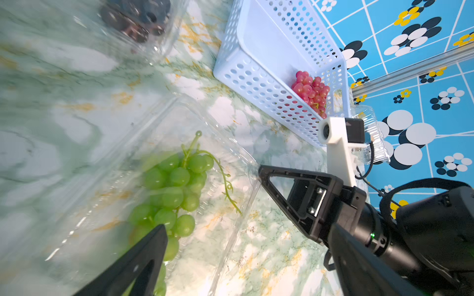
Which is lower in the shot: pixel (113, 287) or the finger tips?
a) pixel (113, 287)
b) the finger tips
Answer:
a)
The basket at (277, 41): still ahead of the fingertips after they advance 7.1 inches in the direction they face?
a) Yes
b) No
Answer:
a)
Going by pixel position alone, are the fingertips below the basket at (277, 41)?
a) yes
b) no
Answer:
a)
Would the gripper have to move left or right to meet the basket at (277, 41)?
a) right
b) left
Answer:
a)
